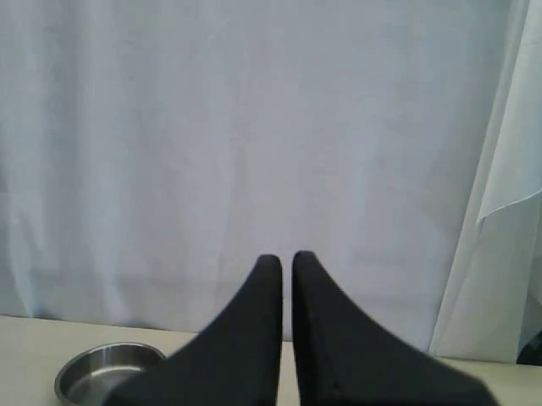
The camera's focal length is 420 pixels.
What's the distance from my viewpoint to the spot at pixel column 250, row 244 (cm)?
87.9 centimeters, roughly.
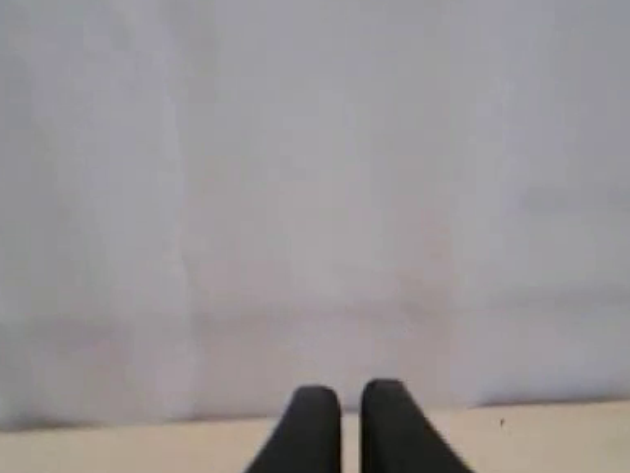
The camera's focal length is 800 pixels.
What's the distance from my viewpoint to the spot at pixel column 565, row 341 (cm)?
70.6 centimeters, roughly.
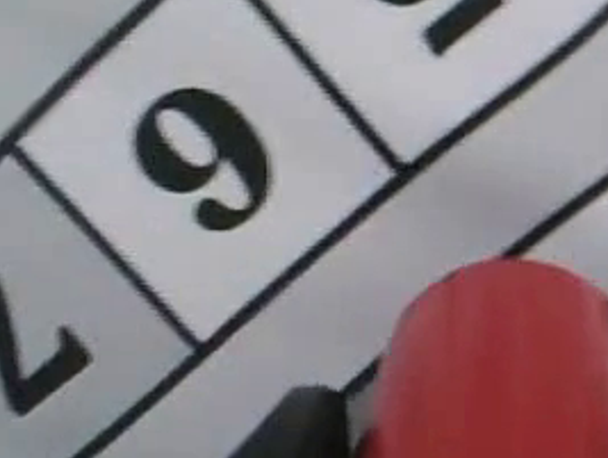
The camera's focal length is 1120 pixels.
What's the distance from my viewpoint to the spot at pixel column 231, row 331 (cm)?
19.1 centimeters, roughly.
